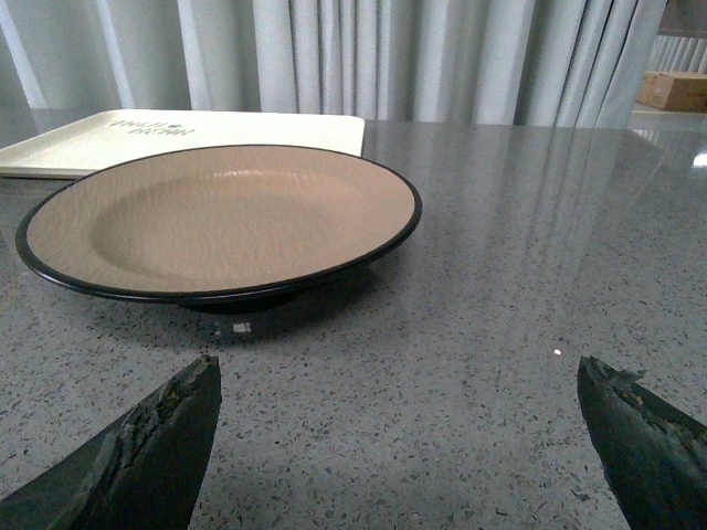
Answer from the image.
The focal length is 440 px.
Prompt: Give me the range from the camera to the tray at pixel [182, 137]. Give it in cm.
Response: 57.3 centimetres

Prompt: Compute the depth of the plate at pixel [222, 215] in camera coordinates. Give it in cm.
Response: 30.7 centimetres

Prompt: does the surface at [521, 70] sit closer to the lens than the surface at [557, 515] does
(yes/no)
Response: no

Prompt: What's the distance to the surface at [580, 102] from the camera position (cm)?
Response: 66.9 centimetres

